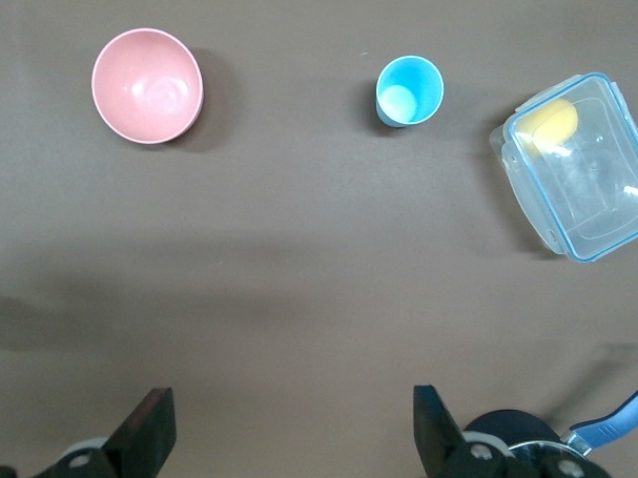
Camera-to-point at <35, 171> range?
22 in
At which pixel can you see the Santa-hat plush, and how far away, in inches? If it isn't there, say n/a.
n/a
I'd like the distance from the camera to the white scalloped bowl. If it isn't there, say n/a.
n/a
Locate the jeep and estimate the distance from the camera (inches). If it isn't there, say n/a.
n/a
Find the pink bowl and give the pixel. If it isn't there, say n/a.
<147, 84>
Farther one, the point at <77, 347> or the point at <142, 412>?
the point at <77, 347>
